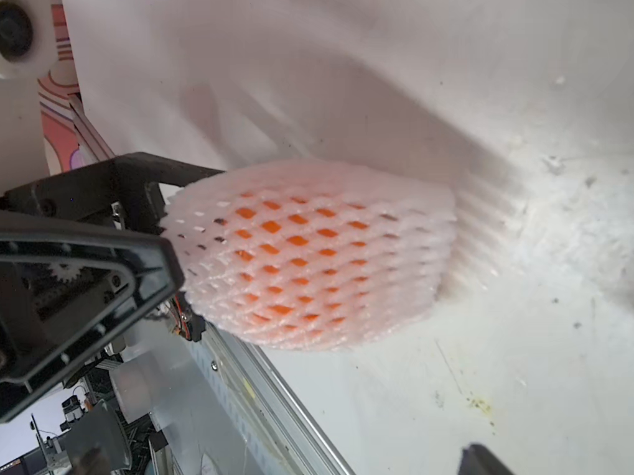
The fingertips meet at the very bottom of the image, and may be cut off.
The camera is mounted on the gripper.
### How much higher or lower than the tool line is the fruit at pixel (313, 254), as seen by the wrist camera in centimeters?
up by 2.2 cm

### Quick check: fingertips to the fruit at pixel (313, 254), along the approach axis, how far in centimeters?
5.3 cm

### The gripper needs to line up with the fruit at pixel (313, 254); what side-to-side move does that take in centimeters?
right by 0.6 cm

